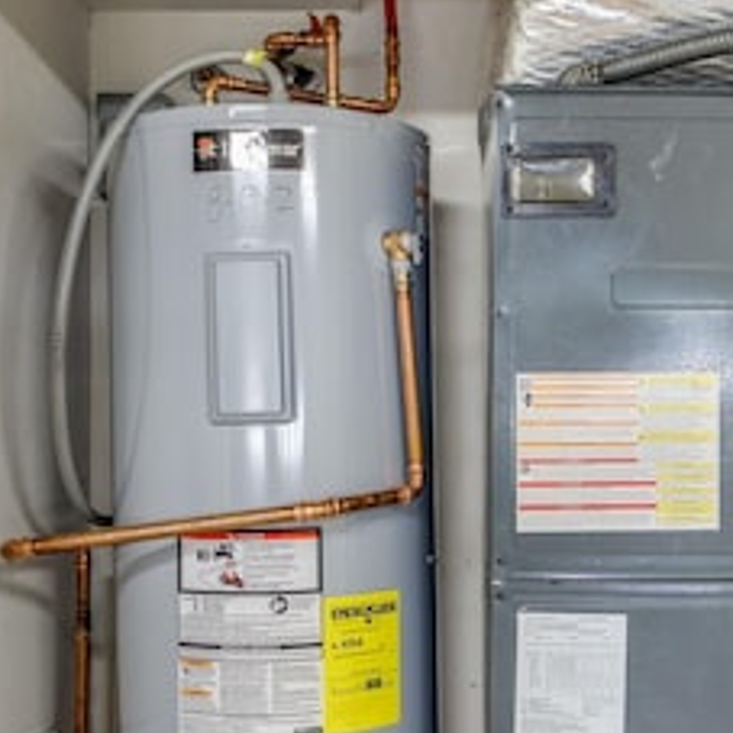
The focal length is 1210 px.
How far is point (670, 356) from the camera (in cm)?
172.0
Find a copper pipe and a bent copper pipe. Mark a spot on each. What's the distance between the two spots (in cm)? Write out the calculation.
Copper pipe: pixel (279, 511), depth ≈ 170.0 cm
Bent copper pipe: pixel (82, 721), depth ≈ 201.2 cm
Gap across the image ≈ 52.7 cm
Depth gap = 201.2 - 170.0 = 31.2 cm
Straight-line distance = √(gap across the image² + depth gap²) = √(52.7² + 31.2²) = 61.2 cm
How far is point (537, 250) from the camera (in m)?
1.728
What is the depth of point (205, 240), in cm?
174.7
